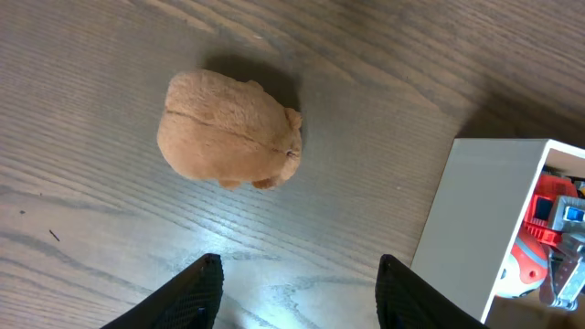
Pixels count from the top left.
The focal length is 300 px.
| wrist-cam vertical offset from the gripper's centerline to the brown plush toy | 0.5 cm up |
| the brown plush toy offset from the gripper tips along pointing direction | 10.5 cm |
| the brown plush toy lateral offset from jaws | 4.1 cm left |
